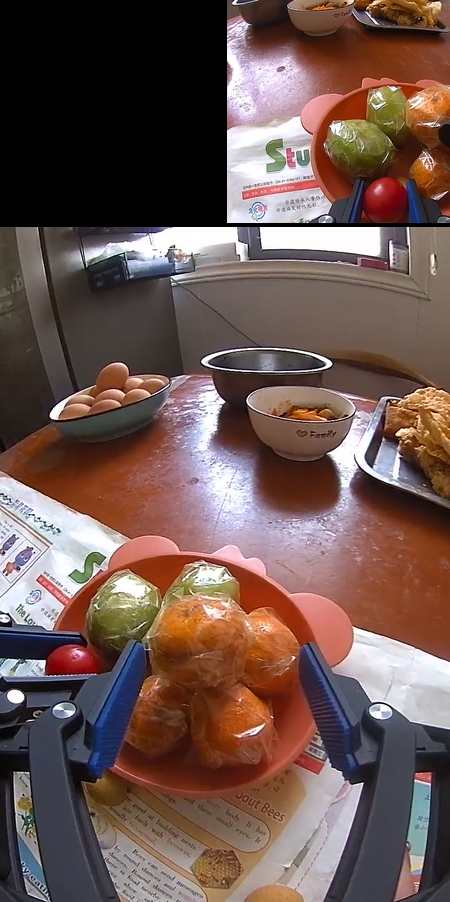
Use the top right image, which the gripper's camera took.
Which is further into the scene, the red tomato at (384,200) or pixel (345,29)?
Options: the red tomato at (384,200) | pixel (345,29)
pixel (345,29)
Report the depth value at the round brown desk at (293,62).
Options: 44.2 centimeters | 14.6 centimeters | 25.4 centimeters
25.4 centimeters
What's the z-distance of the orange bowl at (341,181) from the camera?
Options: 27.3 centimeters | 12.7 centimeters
12.7 centimeters
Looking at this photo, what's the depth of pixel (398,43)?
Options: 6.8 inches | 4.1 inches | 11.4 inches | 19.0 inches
11.4 inches
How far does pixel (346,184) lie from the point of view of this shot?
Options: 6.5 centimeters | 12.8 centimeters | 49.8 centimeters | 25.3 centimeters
12.8 centimeters
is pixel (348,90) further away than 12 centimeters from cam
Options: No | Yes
Yes
